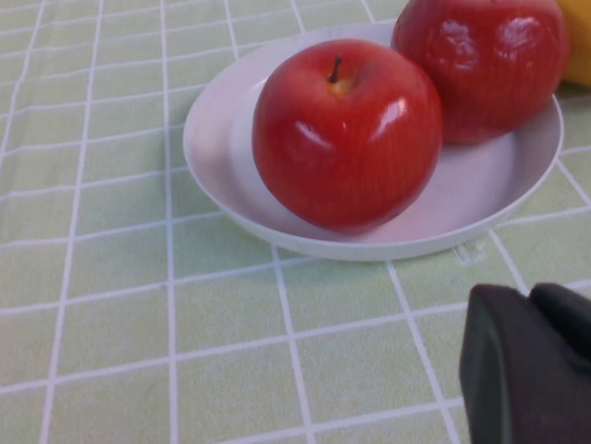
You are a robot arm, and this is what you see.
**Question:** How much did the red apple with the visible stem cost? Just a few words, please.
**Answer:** Can't tell from the photo.

**Question:** Looking at this photo, what's the depth of the apples at column 347, row 135 (cm)?
**Answer:** 24.3 cm

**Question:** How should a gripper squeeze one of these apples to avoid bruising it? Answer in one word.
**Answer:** Gently

**Question:** 10 cm wide hole, the apples at column 347, row 135 pass or not
**Answer:** Yes

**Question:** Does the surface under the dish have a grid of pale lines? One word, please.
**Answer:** Yes

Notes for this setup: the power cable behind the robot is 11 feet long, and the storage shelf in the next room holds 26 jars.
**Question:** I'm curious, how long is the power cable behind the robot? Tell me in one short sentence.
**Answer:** The power cable is 11 feet long.

